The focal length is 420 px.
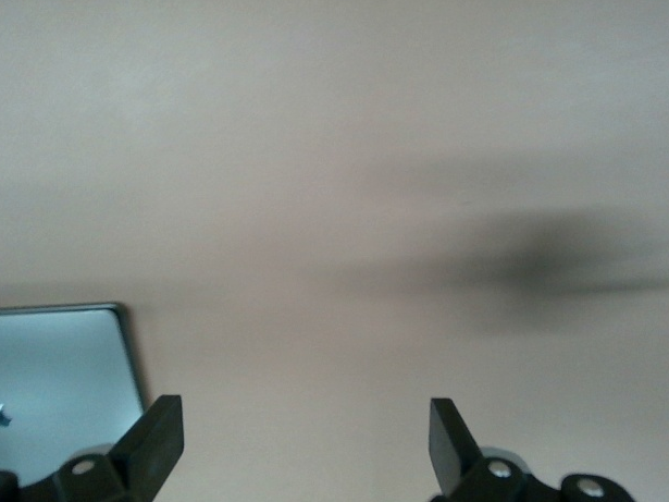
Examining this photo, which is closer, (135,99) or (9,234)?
(135,99)

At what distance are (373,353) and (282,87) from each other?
0.860ft

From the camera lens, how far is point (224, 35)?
0.34 metres

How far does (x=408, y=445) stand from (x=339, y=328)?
0.532 feet

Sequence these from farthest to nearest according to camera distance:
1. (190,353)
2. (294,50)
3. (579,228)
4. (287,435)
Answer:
(287,435), (190,353), (579,228), (294,50)

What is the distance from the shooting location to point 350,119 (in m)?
0.35

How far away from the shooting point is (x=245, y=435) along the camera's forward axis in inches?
17.76

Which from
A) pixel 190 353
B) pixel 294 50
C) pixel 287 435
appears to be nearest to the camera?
pixel 294 50

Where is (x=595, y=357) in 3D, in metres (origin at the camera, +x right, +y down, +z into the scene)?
(0.267, 0.109, 0.424)

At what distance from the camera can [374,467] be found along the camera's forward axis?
0.46 metres

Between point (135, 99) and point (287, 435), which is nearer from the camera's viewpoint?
point (135, 99)

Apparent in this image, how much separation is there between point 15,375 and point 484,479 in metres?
0.48

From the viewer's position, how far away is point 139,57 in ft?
1.12

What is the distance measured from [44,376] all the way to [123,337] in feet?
0.31

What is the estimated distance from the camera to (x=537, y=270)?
39.6 centimetres

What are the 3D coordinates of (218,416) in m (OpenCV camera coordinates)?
(-0.123, 0.175, 0.444)

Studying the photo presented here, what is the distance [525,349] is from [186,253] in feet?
1.13

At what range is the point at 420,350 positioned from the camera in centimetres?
42.1

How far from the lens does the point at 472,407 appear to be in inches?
17.37

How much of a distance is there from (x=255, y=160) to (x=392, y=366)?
0.24 m

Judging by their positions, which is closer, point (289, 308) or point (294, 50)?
point (294, 50)

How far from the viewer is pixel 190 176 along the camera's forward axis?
37.0cm

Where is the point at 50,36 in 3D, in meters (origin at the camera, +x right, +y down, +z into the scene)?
(-0.227, -0.171, 0.336)
